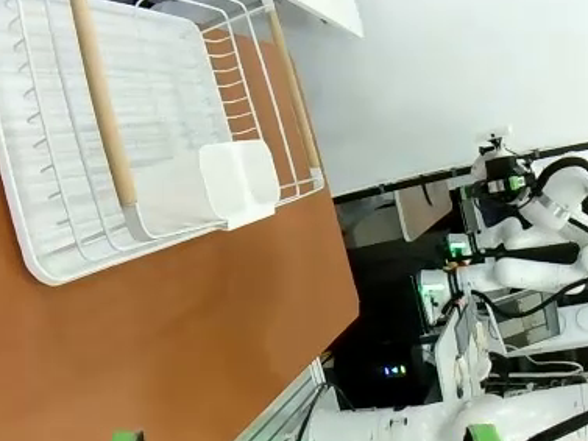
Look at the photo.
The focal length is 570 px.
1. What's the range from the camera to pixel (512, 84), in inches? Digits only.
61.6
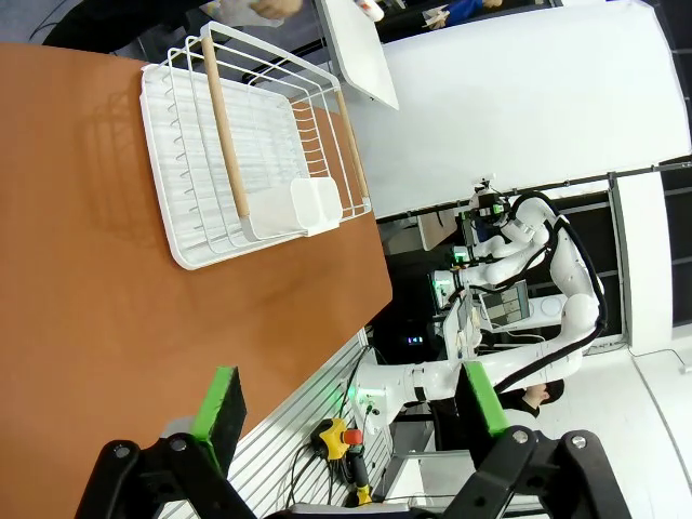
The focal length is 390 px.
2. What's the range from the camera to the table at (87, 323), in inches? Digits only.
14.3
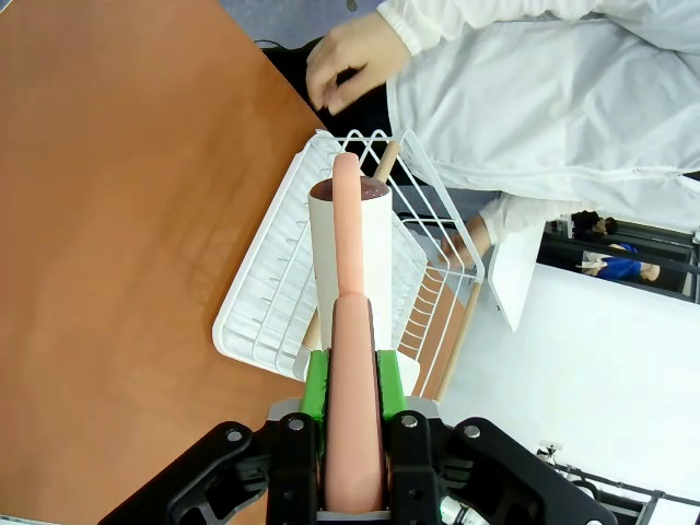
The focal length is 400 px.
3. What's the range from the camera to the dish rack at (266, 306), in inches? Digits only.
19.4
